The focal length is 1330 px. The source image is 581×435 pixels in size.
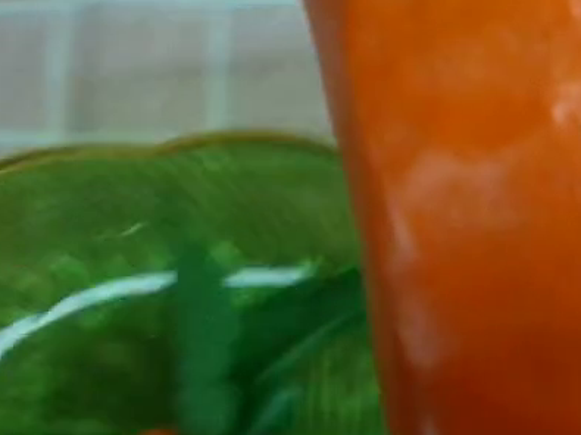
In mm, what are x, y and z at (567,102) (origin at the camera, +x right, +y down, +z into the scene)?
(17, -7, 83)

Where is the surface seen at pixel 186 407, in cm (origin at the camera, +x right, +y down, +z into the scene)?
(-2.2, 4.1, 29.2)

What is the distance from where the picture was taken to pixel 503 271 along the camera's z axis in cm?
8.6

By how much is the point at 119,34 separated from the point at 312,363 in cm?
10.9

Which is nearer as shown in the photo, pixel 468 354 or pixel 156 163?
pixel 468 354

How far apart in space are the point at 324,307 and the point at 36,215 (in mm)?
73

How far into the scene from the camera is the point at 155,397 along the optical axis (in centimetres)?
31.4

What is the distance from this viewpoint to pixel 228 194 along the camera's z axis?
0.304m

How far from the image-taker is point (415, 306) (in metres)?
0.089

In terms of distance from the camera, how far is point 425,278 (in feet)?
0.291

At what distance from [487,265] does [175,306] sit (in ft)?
0.735

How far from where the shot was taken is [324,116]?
32.3 cm

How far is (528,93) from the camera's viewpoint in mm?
84

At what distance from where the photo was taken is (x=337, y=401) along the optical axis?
0.293 meters

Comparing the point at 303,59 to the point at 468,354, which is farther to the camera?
the point at 303,59

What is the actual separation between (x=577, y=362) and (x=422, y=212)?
0.014 m

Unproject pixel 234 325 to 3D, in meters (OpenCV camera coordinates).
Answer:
(-0.012, 0.024, 0.295)

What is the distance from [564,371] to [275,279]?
0.691ft

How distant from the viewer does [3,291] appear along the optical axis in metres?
0.325

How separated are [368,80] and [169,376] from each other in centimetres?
22.7
